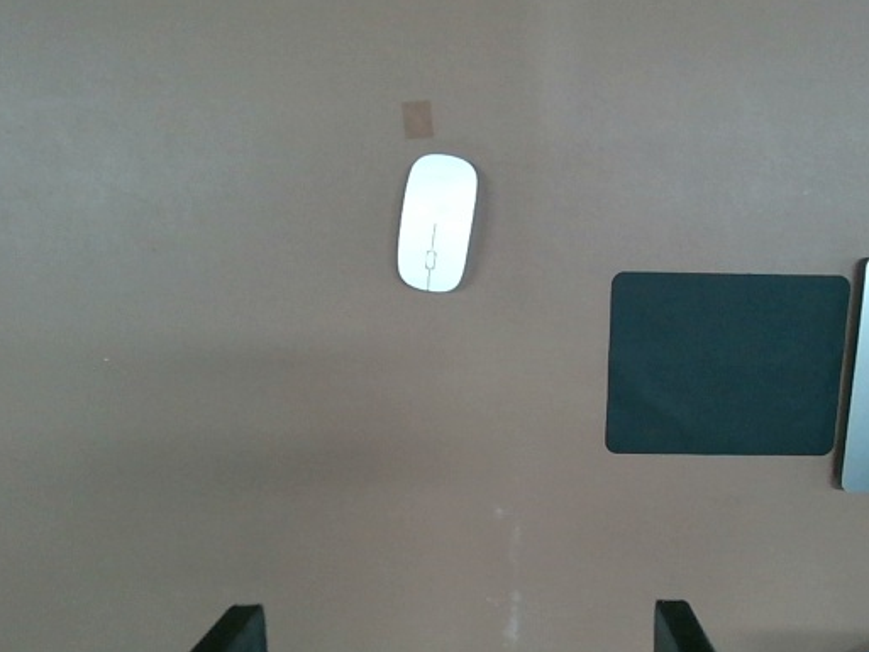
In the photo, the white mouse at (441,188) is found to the left of the gripper.
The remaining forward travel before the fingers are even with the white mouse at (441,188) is 0.39 metres.
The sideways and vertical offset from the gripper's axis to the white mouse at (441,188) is 0.04 metres to the left and 0.17 metres up.
